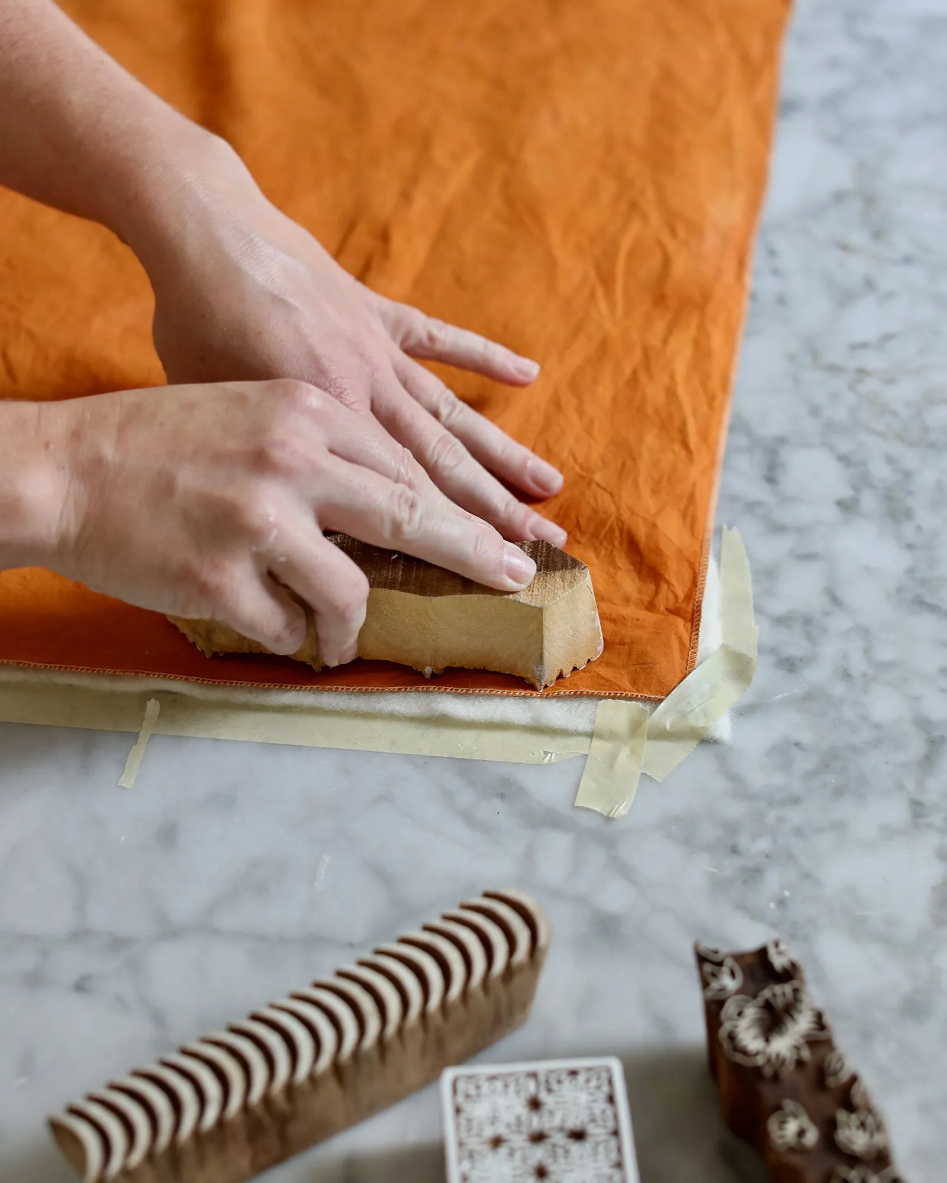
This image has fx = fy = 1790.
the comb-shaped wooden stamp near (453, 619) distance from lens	23.8 inches.
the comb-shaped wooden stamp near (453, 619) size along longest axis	5.7 inches.
